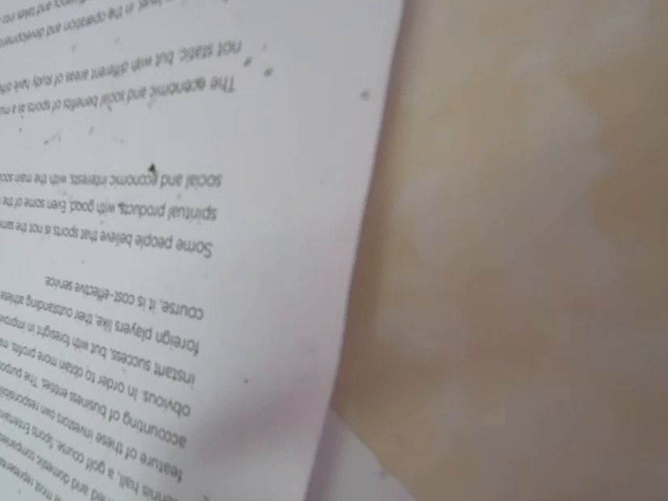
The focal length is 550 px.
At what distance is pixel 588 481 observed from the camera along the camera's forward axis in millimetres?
84

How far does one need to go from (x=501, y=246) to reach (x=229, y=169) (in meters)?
0.051

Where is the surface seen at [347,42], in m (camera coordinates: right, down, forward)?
(0.001, -0.034, 0.105)

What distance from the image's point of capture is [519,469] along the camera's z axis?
8.6 centimetres

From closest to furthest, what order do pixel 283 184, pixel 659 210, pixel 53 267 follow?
pixel 659 210 < pixel 283 184 < pixel 53 267

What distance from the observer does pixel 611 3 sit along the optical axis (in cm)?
9.2

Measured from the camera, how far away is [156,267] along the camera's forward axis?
0.380 ft

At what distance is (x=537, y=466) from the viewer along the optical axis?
86mm

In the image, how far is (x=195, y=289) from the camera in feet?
0.365

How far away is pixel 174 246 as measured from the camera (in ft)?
0.377

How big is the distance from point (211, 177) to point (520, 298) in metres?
0.059

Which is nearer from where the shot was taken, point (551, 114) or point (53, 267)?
point (551, 114)

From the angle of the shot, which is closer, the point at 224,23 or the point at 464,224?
the point at 464,224

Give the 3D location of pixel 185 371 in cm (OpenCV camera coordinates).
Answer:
(-3.1, 2.4, 11.0)

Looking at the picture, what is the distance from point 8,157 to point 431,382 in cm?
12.7

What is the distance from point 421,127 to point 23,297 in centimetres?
10.6

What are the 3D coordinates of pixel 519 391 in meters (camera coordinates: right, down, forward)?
(0.025, 0.019, 0.088)

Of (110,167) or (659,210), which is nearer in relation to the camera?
(659,210)

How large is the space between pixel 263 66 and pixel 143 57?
3.4 cm

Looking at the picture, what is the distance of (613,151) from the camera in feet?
0.291

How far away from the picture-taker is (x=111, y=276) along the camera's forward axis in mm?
121

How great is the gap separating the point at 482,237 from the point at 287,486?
51 millimetres

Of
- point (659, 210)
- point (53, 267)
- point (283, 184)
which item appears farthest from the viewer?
point (53, 267)
